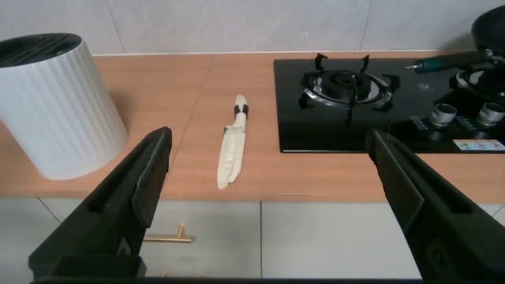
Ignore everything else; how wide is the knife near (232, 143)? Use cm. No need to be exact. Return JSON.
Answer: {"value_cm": 4}
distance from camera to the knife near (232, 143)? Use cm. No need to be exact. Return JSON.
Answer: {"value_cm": 49}
